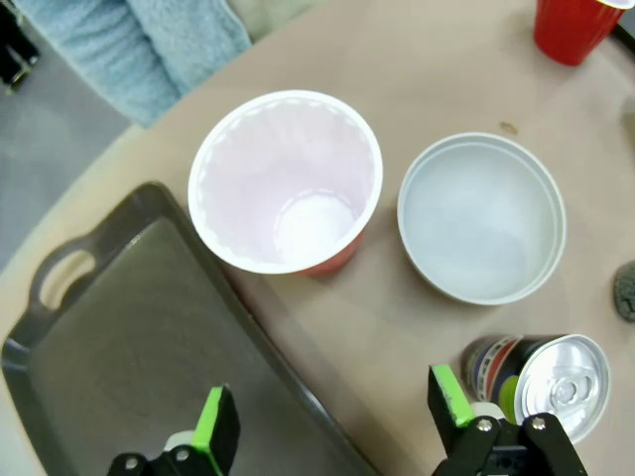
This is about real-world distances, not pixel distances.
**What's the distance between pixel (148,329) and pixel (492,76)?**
383 mm.

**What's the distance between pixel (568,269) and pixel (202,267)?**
295 mm.

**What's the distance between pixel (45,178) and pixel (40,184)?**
38 mm.

